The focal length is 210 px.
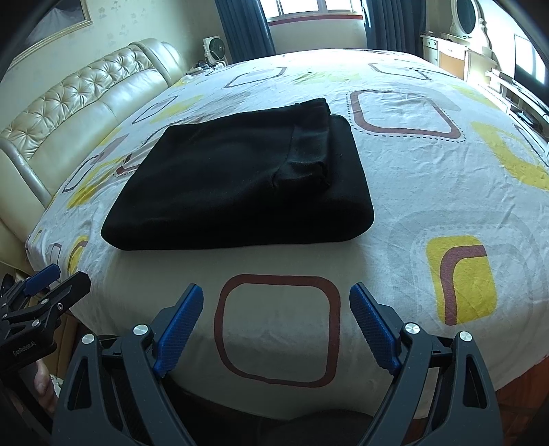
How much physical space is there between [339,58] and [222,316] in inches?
43.91

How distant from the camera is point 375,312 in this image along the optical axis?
0.082m

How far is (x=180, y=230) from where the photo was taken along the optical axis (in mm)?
182

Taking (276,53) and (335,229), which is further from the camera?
(276,53)

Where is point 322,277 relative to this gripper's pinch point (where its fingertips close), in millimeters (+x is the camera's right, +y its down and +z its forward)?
(36, 2, 34)

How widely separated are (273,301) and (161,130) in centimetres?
61.7

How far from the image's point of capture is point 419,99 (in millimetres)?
337

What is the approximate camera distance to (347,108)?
0.335m

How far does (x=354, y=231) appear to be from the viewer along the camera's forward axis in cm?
16.6

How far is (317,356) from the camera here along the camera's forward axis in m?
0.130

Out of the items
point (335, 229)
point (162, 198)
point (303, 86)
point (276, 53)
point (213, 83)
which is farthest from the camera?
point (276, 53)

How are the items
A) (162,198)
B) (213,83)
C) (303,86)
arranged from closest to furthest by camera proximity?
(162,198) → (303,86) → (213,83)

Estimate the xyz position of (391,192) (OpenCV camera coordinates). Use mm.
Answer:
(122, -39, 198)

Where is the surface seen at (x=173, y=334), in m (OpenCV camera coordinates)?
(-0.043, 0.044, 0.072)

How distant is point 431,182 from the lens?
193 millimetres

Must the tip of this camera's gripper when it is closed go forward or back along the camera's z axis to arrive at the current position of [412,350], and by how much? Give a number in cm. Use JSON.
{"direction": "back", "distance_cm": 7.4}

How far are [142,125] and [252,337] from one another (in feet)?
3.049

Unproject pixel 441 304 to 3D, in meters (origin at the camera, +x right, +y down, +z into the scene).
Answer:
(0.131, 0.060, 0.121)

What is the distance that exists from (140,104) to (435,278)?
1.630 meters

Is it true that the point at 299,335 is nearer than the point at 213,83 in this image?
Yes

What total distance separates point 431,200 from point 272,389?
0.240 meters

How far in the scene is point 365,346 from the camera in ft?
0.406

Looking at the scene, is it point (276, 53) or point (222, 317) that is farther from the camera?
point (276, 53)

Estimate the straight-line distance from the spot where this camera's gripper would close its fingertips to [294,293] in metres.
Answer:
0.036

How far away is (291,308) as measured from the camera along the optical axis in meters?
0.153

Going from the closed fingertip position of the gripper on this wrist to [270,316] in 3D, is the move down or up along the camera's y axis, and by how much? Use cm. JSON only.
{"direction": "down", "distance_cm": 3.1}

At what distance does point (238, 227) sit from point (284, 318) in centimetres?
8.4
